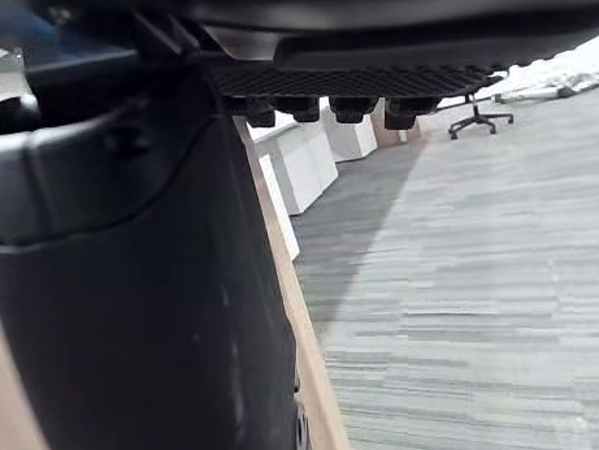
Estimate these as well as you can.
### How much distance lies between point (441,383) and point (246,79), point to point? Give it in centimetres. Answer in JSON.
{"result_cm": 118.3}

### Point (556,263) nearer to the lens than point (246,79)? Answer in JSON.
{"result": false}

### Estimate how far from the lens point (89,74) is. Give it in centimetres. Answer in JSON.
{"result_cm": 4.7}

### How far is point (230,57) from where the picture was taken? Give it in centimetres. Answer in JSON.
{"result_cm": 5.8}

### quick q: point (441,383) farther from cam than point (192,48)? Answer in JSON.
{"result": true}

